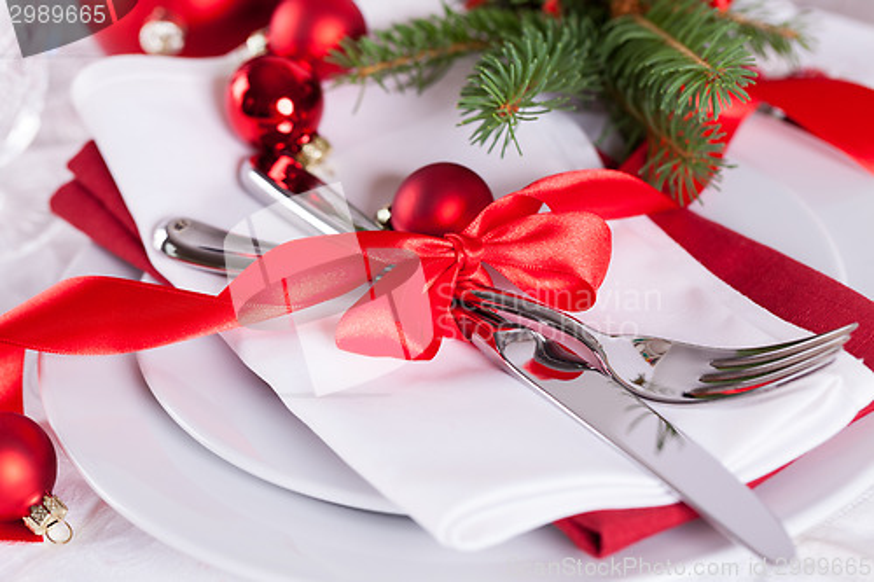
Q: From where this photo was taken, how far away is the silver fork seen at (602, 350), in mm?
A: 379 mm
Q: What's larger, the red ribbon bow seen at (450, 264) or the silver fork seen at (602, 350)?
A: The silver fork
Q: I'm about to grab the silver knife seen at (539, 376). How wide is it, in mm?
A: 17 mm
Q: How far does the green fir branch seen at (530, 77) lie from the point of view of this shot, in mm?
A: 441 mm
